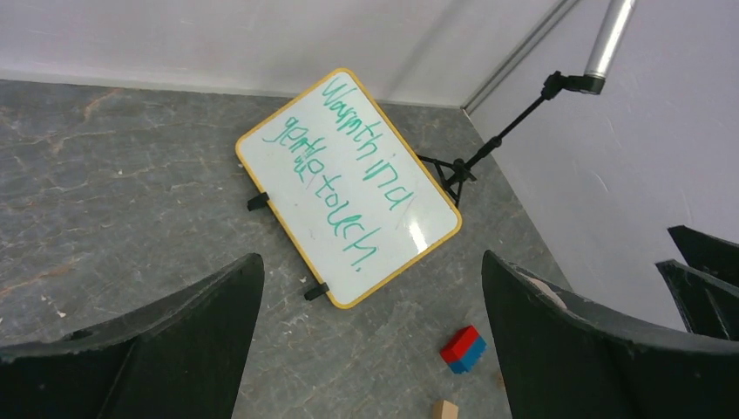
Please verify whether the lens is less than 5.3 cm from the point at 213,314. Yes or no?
no

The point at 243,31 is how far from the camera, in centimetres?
I'd say 58.8 cm.

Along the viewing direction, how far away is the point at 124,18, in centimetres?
It's 50.1 cm away.

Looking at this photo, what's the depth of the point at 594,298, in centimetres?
Depth: 83.0 cm.

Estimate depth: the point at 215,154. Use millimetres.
Somewhere near 569 mm.

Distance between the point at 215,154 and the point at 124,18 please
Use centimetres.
I get 20.9 cm.

